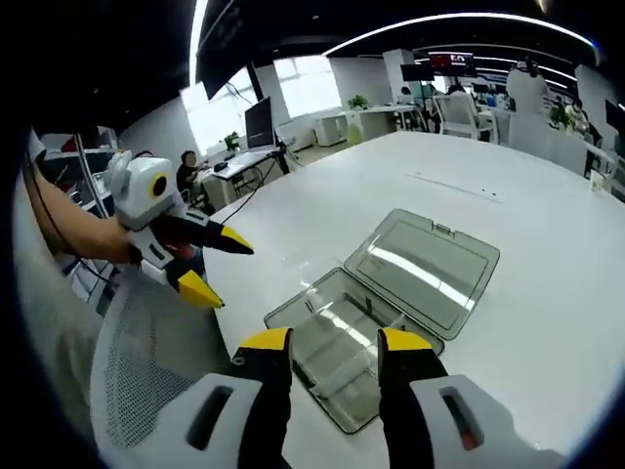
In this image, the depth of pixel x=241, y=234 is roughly 505 mm.
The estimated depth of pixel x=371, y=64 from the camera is 4168 mm.
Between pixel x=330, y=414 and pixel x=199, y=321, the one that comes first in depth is pixel x=330, y=414.
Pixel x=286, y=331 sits 96 mm from the camera.
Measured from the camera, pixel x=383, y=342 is 96 mm away.
